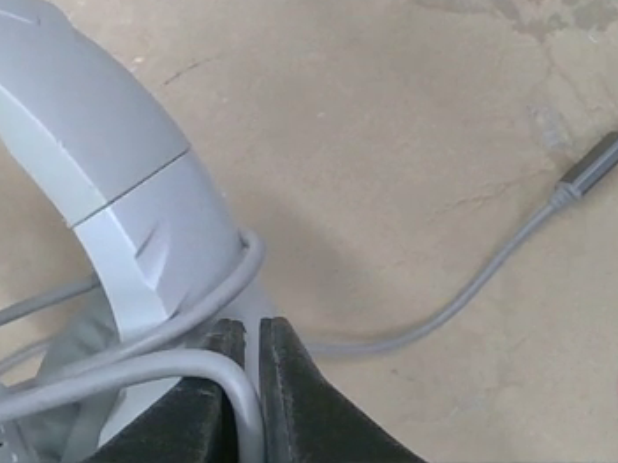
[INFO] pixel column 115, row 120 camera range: 147 mm.
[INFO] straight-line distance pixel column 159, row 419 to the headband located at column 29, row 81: 75 mm.
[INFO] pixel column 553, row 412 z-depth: 365 mm.
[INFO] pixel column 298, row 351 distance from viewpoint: 122 mm.
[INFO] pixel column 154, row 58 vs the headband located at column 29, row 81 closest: The headband located at column 29, row 81.
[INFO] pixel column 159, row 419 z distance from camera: 91 mm.
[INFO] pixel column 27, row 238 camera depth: 358 mm.
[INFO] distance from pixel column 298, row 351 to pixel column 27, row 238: 272 mm.
